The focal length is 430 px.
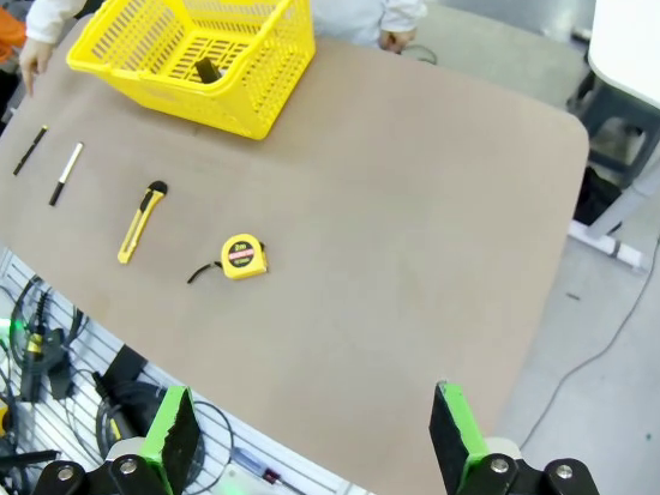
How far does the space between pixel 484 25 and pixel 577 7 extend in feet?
1.866

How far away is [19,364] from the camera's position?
768 mm

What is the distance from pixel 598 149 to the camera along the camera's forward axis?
4.821 feet

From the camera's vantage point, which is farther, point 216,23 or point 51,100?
point 51,100

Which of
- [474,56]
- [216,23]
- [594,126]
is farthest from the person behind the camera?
[474,56]

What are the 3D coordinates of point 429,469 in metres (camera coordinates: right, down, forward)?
(0.124, 0.270, 0.478)

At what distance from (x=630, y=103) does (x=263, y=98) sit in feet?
3.745

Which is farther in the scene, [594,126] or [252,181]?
[594,126]

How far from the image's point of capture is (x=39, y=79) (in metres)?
0.873

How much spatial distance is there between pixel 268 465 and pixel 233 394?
0.187m

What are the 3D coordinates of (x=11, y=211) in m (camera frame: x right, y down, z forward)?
(-0.678, -0.084, 0.756)

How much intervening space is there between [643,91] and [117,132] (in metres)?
0.944

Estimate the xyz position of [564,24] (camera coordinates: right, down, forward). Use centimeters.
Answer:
(113.6, -107.8, 169.6)

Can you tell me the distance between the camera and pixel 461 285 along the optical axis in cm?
53.7

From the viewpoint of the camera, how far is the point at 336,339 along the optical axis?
0.548m

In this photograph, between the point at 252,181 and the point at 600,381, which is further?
the point at 600,381

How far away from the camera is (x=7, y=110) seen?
213.6 centimetres

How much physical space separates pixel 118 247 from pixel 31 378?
0.421 metres

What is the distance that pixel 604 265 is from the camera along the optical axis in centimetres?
135.9

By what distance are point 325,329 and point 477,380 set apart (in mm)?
203

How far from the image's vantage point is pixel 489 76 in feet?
5.512

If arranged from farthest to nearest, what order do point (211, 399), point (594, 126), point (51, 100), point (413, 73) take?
point (594, 126)
point (51, 100)
point (413, 73)
point (211, 399)

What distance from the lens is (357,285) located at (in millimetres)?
563
